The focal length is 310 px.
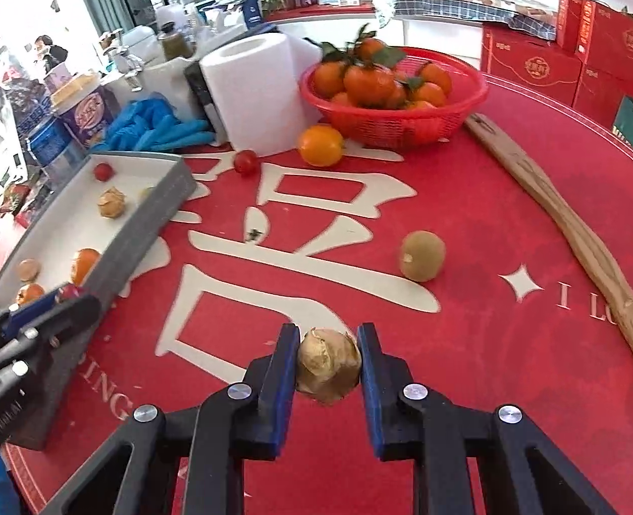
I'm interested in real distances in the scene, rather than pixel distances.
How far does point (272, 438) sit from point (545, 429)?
142 millimetres

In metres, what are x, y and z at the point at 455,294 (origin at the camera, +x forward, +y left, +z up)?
(0.166, -0.079, -0.022)

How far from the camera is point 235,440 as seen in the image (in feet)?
0.20

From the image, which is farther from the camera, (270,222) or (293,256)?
(270,222)

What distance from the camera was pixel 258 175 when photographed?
10.24 inches

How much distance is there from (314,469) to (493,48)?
4.565 feet

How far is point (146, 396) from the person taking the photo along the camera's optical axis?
160 millimetres

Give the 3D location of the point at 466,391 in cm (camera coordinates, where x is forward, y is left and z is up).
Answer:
(13.4, -7.5, -6.8)

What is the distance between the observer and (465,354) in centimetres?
14.5

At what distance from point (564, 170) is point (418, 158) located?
0.14m

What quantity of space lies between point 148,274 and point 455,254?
220 mm

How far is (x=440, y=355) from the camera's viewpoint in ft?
0.48

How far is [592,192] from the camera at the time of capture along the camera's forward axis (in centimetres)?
18.6

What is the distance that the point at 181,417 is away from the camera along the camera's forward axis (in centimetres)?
7.2

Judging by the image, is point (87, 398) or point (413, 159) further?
point (413, 159)

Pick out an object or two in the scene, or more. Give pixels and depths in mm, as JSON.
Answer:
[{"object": "round table", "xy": [501, 189], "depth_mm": 204}, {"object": "kiwi", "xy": [422, 255], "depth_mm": 161}, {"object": "long wooden stick", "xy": [572, 230], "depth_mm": 162}, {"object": "small red tomato", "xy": [246, 161], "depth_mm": 251}, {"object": "loose orange", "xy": [319, 144], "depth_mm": 228}, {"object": "paper towel roll", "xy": [255, 93], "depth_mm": 225}]

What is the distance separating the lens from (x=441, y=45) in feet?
3.80
